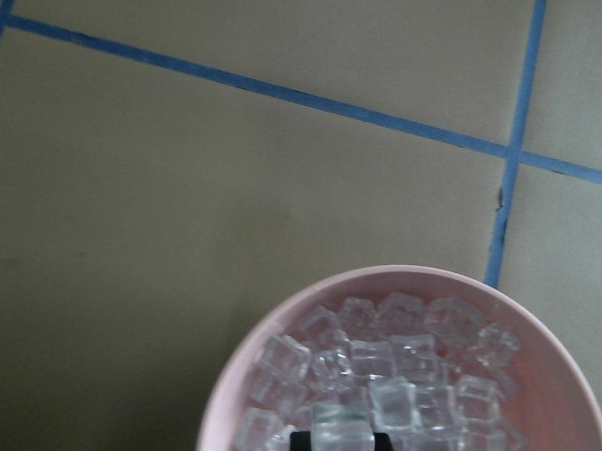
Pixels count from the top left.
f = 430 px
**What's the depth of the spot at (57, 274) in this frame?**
about 30.6 cm

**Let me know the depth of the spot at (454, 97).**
about 34.0 cm

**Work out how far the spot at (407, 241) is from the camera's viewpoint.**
about 32.3 cm

